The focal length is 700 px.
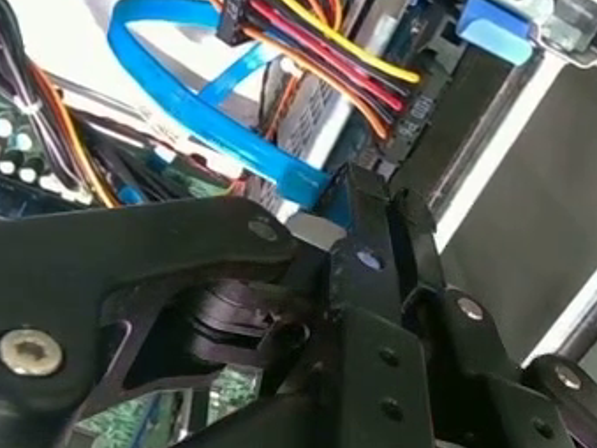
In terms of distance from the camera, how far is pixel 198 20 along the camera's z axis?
185mm

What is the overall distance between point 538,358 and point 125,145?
0.199 m

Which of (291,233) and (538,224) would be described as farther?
(538,224)

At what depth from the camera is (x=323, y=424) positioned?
79 mm

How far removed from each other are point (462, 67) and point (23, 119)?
21.4cm

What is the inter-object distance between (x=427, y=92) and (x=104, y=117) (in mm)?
198

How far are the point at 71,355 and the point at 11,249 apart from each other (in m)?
0.017

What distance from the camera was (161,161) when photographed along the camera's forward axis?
0.906 feet

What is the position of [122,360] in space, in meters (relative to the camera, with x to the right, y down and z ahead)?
(-0.024, 0.019, 0.095)

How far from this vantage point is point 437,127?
173mm

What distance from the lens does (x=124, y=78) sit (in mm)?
320

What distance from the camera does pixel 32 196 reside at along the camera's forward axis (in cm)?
31.8

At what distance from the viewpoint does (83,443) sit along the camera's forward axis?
0.403 m

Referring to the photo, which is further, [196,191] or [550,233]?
[196,191]

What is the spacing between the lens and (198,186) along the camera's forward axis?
28.4cm

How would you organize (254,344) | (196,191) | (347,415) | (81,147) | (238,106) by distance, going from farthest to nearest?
1. (238,106)
2. (196,191)
3. (81,147)
4. (254,344)
5. (347,415)

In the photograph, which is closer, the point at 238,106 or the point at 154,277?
the point at 154,277

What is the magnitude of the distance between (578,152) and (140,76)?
15.5cm

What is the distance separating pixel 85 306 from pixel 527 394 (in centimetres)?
6.0

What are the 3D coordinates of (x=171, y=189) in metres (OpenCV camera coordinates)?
(-0.049, -0.013, 0.277)

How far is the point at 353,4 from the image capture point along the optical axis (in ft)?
0.707

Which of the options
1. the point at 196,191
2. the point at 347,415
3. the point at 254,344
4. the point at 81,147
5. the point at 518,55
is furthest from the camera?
the point at 196,191

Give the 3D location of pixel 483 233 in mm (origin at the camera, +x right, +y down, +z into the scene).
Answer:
(77, 4, 289)
